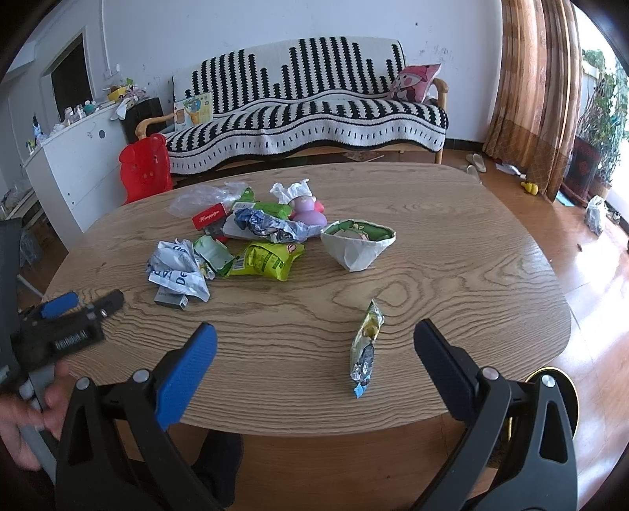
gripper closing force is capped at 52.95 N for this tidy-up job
Input: Find the depth of the thin foil wrapper seen at [366, 346]. (in meters) Format: JSON
Output: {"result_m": 0.216}
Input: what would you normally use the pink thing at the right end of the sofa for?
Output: it's a cushion, for leaning on or resting your head.
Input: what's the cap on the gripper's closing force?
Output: 52.95 N
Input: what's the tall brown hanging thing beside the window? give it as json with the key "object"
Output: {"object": "curtain"}
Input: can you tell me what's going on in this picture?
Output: a living room with crumpled wrappers and packets on an oval wooden table, a patterned sofa behind it, and gripper jaws reaching in from the bottom.
